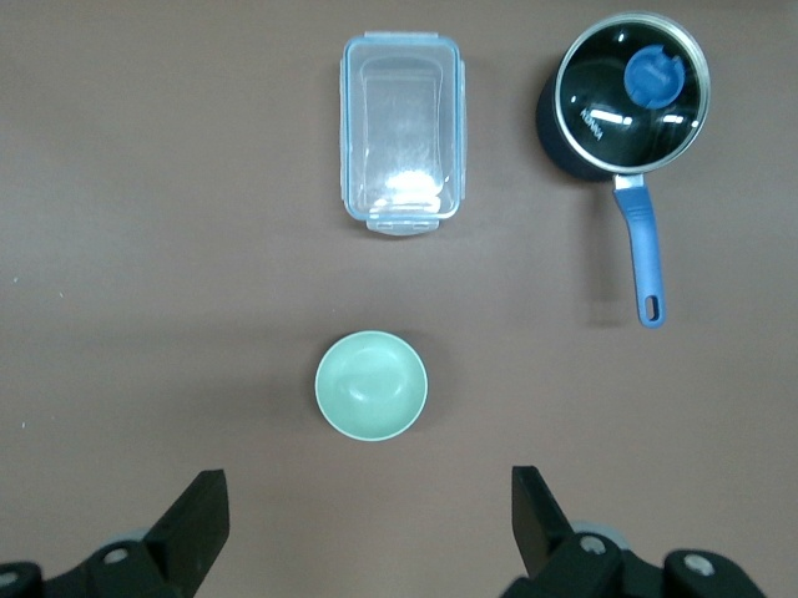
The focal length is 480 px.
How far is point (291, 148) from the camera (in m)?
0.602
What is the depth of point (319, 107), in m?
0.599
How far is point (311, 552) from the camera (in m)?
0.633
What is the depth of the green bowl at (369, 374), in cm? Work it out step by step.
Physical size ≈ 13.7 cm
Edges: (316, 385), (427, 385)
Size in the image = 427 - 316 = 111 px
Depth = focal length * physical size / size in the image = 480 * 13.7 / 111 = 59.2 cm
